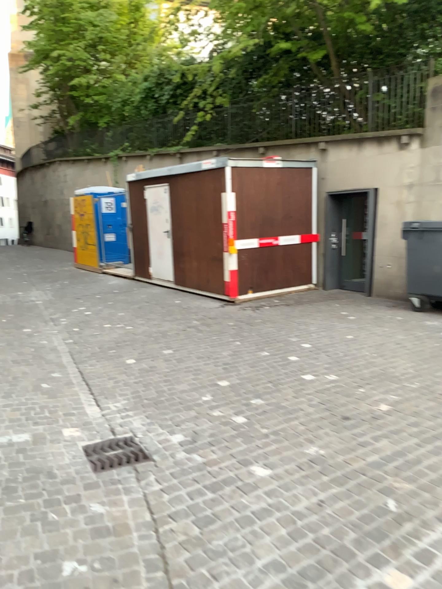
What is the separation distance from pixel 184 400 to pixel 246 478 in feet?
4.62

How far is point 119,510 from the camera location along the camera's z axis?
2.58 metres

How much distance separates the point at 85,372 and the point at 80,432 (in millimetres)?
1364

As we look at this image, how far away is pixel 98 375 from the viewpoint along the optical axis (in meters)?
4.86

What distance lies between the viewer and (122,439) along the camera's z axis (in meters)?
3.51

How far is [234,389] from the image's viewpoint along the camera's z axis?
4.40m

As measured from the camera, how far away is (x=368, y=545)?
225 cm

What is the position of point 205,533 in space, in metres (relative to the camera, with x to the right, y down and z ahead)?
(-0.08, 1.17, 2.38)

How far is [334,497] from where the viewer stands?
2643mm

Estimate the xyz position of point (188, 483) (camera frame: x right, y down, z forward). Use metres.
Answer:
(-0.19, 1.11, 2.86)

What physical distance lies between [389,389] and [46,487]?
285 centimetres

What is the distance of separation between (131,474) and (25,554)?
2.77 feet

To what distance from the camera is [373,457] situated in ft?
9.99

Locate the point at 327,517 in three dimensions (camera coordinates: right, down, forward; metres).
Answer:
(0.53, 1.13, 2.47)

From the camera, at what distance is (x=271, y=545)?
229 centimetres

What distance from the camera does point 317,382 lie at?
177 inches
